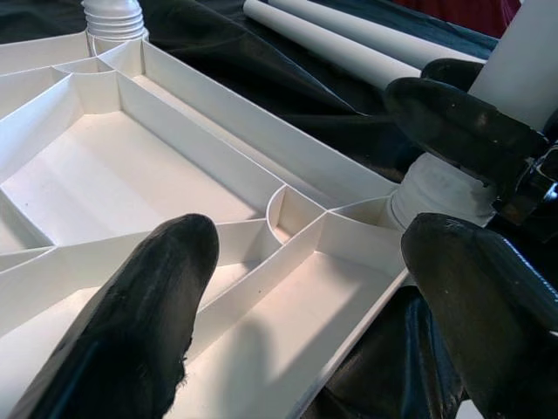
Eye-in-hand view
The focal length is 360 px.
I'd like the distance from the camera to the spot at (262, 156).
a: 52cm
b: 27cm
b: 27cm
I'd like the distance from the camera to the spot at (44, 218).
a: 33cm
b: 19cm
b: 19cm
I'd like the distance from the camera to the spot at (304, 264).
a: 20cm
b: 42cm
a: 20cm
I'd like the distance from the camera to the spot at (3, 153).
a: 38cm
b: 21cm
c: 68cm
b: 21cm
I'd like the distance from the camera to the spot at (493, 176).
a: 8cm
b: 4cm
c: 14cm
c: 14cm
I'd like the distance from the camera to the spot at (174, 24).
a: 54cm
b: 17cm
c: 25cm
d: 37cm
d: 37cm
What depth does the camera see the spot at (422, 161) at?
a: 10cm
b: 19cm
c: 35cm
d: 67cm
b: 19cm
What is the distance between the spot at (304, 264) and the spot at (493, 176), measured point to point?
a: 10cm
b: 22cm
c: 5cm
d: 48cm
a: 10cm
